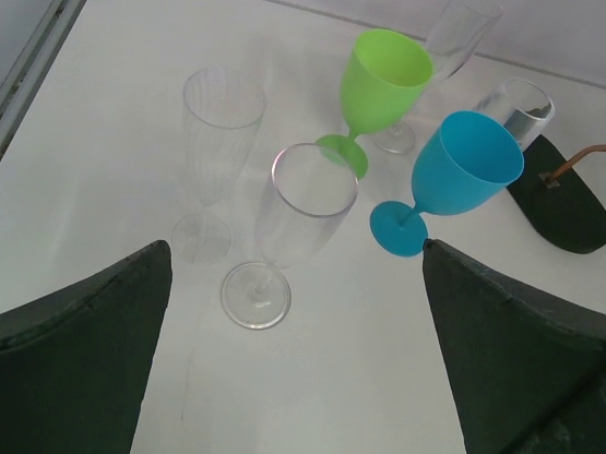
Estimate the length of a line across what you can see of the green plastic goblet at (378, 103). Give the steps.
True span ≈ 7.3 cm
Edge pixels: (342, 78), (400, 119)
Apparent span = √((400 - 342)² + (119 - 78)²) = 71 px
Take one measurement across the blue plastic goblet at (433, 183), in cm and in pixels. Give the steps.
True span ≈ 18.3 cm
Edge pixels: (372, 231), (506, 129)
Apparent span = √((506 - 372)² + (231 - 129)²) = 168 px
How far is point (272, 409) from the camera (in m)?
0.373
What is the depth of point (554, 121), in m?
0.712
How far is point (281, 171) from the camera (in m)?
0.272
